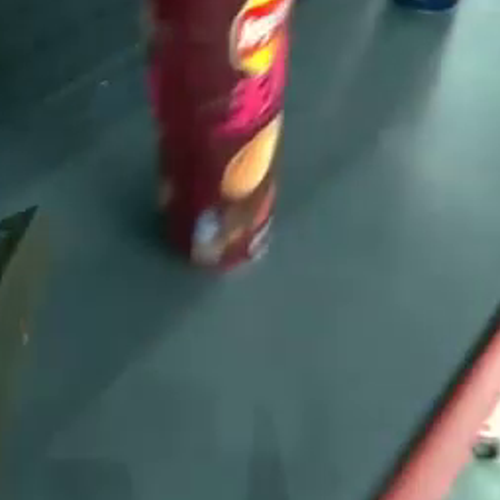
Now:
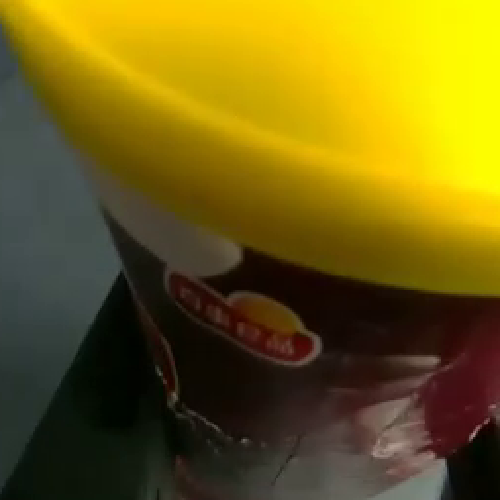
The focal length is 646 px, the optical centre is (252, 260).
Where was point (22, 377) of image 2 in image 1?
[175, 252]
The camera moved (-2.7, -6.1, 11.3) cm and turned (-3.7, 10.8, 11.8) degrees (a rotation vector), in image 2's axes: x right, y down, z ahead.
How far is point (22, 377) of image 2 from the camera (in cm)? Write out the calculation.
In image 1: (175, 252)
Lens distortion: small
With the camera's turn undone = (175, 252) rotated by (3.7, -10.8, -11.8) degrees = (43, 239)
Shift in y = 239 - 377 = -138 px
Pixels from centre = 239 - 260 = -21 px
Depth = (focal length * move down - pixels from centre * move ahead) / shift = (646 * (-6.1) - (-21) * 11.3) / (-138) = (-3940.6 - (-237.3)) / (-138) = -3703.3 / (-138) = 26.8 cm
